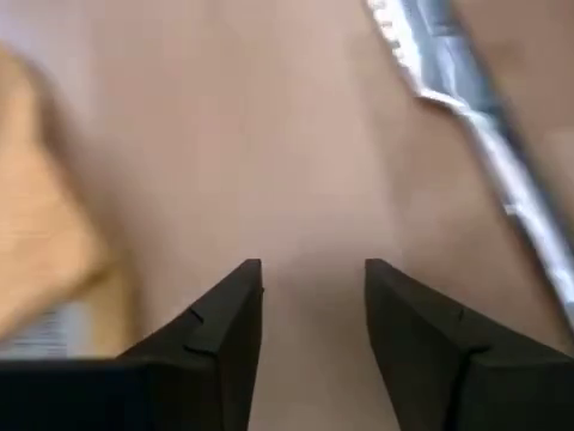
farther from camera (the point at (124, 310) vs the point at (47, 17)) = The point at (47, 17).
real distance the point at (317, 87) to the point at (90, 123) = 0.09 metres.
the point at (90, 123) depth = 0.14 metres.
